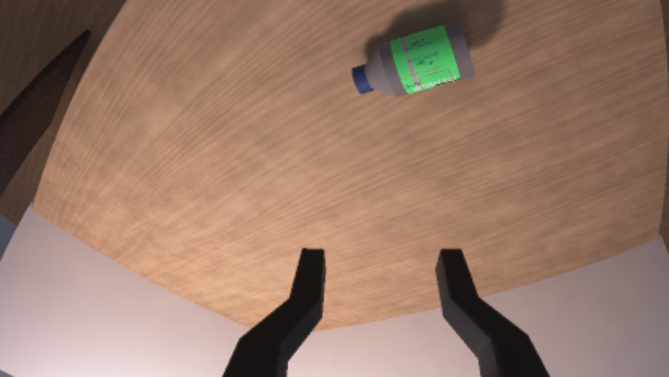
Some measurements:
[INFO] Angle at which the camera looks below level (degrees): 40
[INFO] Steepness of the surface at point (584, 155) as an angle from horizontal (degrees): 0
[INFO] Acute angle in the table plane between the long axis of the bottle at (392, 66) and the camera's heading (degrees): 59
